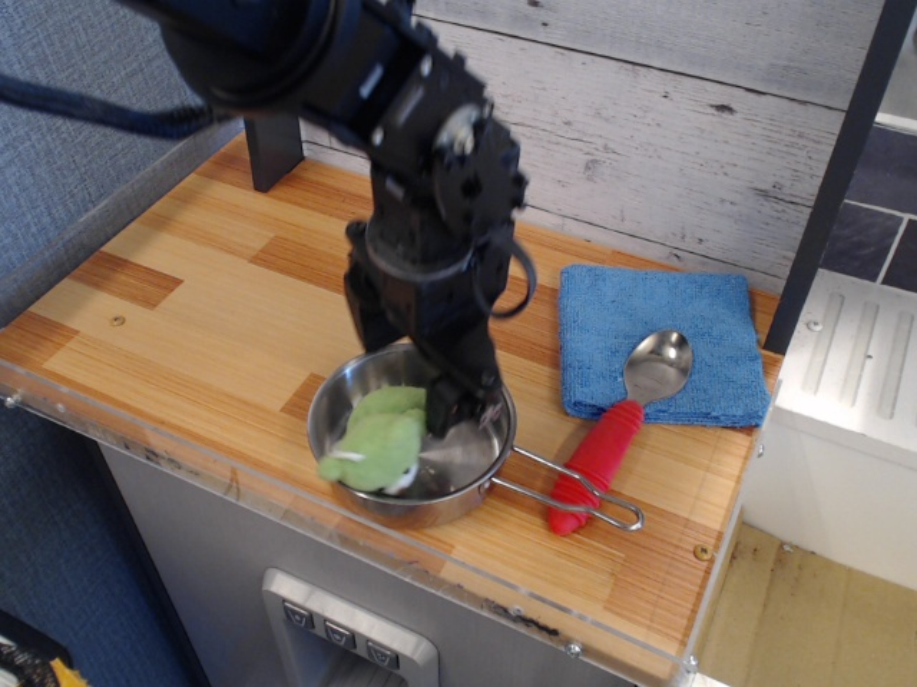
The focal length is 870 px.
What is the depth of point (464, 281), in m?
0.337
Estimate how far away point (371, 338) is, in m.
0.417
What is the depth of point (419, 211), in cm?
28.3
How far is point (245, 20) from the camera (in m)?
0.171
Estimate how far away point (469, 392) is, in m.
0.353
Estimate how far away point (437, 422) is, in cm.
37.3
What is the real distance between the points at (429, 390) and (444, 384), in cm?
0.8
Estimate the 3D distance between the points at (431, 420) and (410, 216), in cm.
11.8
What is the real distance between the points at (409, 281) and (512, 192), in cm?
4.8
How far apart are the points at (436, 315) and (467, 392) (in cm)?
3.4
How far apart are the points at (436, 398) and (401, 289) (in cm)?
5.0
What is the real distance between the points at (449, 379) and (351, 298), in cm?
6.7
